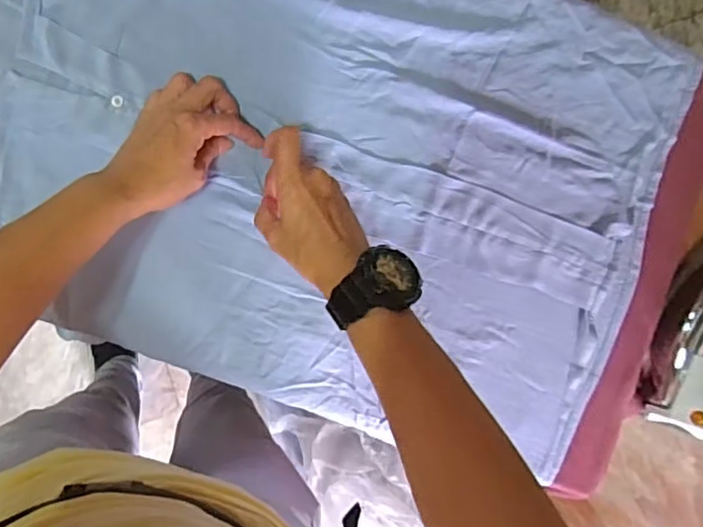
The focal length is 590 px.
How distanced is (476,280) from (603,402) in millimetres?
192

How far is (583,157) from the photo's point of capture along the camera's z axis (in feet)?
2.05

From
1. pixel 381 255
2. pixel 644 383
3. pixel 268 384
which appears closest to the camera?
pixel 381 255

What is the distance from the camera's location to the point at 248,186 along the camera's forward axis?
52.4 cm

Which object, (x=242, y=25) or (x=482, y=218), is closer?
(x=242, y=25)

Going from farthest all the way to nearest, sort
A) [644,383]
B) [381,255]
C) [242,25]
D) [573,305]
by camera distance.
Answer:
[644,383], [573,305], [242,25], [381,255]

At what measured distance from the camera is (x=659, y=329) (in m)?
0.71

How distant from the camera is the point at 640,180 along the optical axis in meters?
0.64

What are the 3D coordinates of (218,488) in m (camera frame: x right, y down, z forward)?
(-0.108, 0.176, 0.475)

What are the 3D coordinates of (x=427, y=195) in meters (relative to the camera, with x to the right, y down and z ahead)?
(0.069, -0.067, 0.579)

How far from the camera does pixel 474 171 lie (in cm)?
59.2

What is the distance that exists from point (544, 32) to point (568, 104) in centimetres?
7.6

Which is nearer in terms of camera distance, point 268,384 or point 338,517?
point 268,384

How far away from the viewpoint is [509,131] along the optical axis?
59.0 cm

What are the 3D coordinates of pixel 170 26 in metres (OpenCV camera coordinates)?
(-0.160, -0.210, 0.483)

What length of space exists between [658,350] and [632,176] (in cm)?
19.7

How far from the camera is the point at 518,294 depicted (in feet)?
2.05

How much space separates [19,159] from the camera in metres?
0.46

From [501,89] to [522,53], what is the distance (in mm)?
40

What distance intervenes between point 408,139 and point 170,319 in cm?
28.0

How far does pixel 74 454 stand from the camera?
451mm

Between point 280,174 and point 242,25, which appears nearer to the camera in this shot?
point 280,174

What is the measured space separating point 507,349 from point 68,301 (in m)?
0.42
